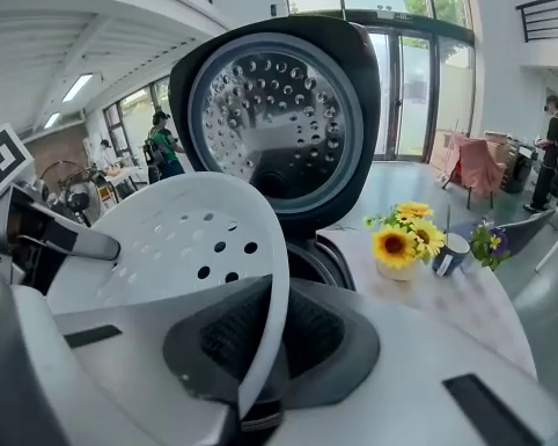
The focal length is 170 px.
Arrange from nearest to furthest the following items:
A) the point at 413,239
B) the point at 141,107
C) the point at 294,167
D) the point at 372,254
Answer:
1. the point at 294,167
2. the point at 413,239
3. the point at 372,254
4. the point at 141,107

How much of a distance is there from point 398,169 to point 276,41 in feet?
10.898

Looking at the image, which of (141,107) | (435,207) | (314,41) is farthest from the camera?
(141,107)

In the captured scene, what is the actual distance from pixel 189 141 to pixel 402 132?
364.3cm

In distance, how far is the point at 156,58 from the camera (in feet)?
6.998

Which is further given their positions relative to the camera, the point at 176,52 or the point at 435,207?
the point at 176,52

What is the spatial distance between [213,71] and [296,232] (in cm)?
25.0

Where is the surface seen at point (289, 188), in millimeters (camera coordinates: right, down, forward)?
(16, -49, 242)

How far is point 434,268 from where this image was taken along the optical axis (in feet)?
1.161

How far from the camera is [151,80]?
2.503 m

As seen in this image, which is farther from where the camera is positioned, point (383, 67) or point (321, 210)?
point (383, 67)

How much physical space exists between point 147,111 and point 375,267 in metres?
5.273

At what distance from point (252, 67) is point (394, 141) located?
3580mm

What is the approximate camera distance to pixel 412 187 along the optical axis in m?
2.119

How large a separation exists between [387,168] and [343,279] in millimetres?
3214

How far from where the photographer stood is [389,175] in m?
2.472

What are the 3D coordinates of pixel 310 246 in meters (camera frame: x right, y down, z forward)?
(0.048, 0.036, 0.265)

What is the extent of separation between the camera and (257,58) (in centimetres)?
13.4

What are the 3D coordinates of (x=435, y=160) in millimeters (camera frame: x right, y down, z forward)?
(2864, -1023, 2404)

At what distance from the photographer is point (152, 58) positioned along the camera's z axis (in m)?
2.083

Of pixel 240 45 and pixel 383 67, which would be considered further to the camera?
pixel 383 67

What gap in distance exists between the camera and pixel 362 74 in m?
0.114

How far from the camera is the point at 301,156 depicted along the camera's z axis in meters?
0.207
